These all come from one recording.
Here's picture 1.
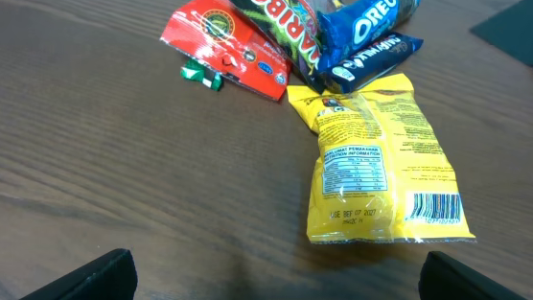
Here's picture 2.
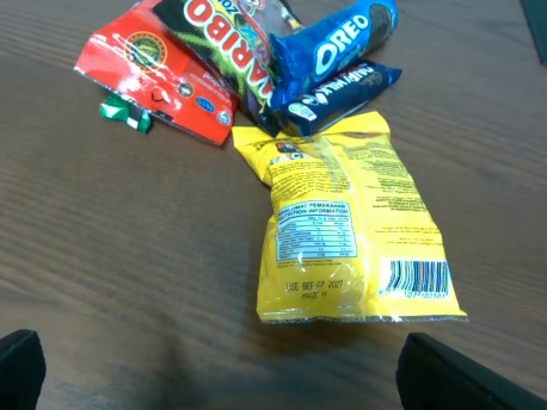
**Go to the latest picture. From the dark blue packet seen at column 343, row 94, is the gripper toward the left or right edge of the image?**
left

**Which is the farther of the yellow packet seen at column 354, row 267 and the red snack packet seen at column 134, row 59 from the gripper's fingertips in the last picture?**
red snack packet

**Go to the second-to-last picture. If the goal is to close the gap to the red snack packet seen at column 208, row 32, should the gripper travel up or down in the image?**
up

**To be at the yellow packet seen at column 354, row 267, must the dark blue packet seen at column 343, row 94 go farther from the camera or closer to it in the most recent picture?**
closer

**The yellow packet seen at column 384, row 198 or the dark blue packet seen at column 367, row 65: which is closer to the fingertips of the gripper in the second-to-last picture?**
yellow packet

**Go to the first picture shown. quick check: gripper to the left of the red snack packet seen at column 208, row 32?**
No.

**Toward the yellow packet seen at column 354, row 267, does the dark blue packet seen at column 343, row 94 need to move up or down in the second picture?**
down

